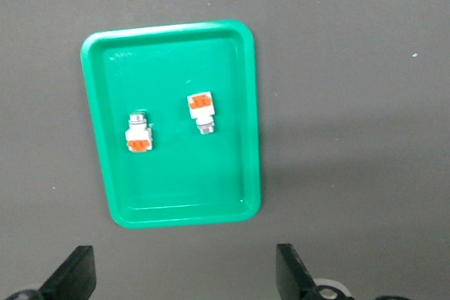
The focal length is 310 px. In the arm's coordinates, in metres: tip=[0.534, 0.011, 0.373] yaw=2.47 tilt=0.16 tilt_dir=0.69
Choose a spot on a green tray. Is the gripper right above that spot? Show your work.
Green tray: pixel (180, 184)
Where the gripper would land: (206, 133)
Offset right in the picture ~ -0.050 m
Offset up in the picture ~ -0.099 m
Picture right, in the arm's axes = (cos(yaw), sin(yaw)) = (cos(2.47), sin(2.47)) = (-0.783, 0.622)
Picture up, in the arm's axes = (-sin(yaw), cos(yaw)) = (-0.622, -0.783)
Move = offset right * picture right + offset up * picture up = -0.050 * (-0.783, 0.622) + (-0.099) * (-0.622, -0.783) = (0.101, 0.046) m
Goal = tip + move = (0.534, 0.011) + (0.101, 0.046) = (0.635, 0.057) m
Distance to move = sqrt(0.101**2 + 0.046**2) = 0.111 m
Lined up (within 0.02 m)? 0.111 >= 0.02, so no
